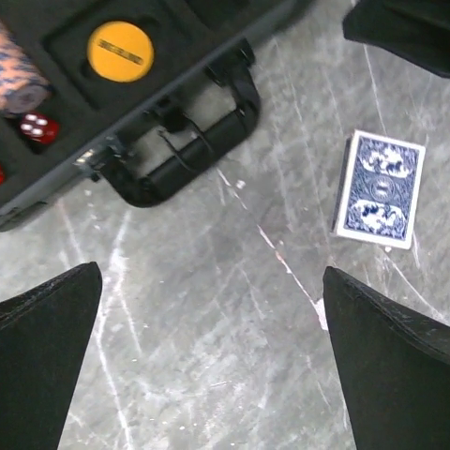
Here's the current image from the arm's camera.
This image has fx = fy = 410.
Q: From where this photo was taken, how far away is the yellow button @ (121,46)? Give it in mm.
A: Roughly 310 millimetres.
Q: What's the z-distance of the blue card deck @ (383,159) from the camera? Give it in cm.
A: I'd estimate 34.2 centimetres.
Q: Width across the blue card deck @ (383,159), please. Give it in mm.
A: Roughly 68 millimetres.
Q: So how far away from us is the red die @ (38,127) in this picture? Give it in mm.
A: That's 289 millimetres.
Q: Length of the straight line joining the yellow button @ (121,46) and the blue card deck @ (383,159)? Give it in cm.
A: Straight line: 23.2 centimetres.
